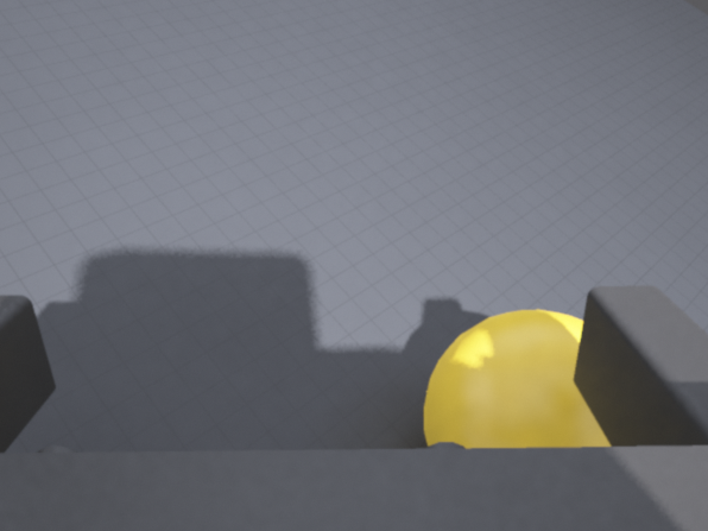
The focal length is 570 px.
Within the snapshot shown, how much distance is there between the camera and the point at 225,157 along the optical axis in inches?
8.57

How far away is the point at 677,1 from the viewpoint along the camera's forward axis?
0.437 meters

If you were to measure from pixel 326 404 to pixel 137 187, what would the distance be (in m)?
0.101

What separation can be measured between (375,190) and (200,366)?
0.332 ft

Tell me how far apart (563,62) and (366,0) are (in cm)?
11.9

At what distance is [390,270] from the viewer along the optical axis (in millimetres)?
204

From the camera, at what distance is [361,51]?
0.938ft

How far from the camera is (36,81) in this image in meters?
0.218

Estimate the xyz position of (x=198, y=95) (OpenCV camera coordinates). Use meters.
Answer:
(-0.064, -0.070, 0.236)

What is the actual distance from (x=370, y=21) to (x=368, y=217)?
143 millimetres

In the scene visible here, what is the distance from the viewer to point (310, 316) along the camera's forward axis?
0.602ft

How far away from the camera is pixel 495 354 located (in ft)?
0.431

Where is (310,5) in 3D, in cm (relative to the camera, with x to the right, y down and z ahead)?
(-2.3, -13.7, 30.1)

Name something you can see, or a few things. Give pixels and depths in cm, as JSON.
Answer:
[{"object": "ball", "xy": [511, 386], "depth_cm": 12.5}]

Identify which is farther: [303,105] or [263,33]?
[263,33]

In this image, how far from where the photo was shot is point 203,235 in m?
0.193

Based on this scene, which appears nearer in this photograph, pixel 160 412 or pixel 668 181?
pixel 160 412

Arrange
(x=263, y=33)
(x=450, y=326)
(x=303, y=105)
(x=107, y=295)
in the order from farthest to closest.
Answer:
(x=263, y=33), (x=303, y=105), (x=450, y=326), (x=107, y=295)
